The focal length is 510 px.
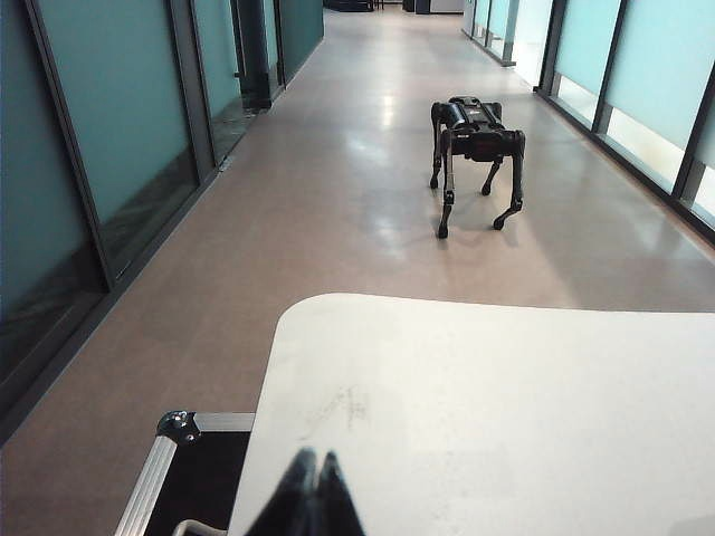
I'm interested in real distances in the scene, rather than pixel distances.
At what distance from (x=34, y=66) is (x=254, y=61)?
266.7 cm

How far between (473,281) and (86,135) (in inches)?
54.04

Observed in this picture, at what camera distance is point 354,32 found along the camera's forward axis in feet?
22.270

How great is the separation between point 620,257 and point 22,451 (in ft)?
6.791

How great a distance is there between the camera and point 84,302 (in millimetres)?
1587

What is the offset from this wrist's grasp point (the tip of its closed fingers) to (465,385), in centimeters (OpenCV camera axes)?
(7.3, 3.7, 23.2)

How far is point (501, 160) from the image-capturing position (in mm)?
2147

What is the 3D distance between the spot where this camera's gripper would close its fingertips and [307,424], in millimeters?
209

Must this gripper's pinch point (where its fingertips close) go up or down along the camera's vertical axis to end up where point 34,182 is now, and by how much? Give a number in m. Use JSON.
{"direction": "up", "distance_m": 0.266}

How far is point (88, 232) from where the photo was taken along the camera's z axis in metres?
1.586

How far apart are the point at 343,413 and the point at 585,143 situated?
3.452 m

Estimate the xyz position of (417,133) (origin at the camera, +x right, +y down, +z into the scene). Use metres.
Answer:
(0.344, -0.931, 3.467)

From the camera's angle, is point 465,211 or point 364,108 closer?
point 465,211

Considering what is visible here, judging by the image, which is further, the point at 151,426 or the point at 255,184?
the point at 255,184

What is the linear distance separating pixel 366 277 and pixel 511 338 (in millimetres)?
1522

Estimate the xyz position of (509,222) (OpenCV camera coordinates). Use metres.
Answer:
(0.648, -0.212, 2.298)

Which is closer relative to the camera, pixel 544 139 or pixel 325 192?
pixel 325 192

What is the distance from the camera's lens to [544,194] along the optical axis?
258.7 centimetres

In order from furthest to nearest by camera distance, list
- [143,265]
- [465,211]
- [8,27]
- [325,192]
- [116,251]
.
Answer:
[325,192]
[465,211]
[143,265]
[116,251]
[8,27]

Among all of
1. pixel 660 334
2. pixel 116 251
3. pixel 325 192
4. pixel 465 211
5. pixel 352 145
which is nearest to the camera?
pixel 660 334

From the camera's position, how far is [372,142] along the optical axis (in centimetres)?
328.9

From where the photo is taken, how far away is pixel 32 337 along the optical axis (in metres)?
1.364

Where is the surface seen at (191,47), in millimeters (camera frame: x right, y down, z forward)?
(-811, -1028, 2359)

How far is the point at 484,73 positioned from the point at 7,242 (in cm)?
489.9

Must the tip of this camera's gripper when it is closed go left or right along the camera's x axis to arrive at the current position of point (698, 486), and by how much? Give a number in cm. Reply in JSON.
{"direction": "right", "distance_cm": 18.2}

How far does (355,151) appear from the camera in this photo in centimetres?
313.3

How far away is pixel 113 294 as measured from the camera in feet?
5.652
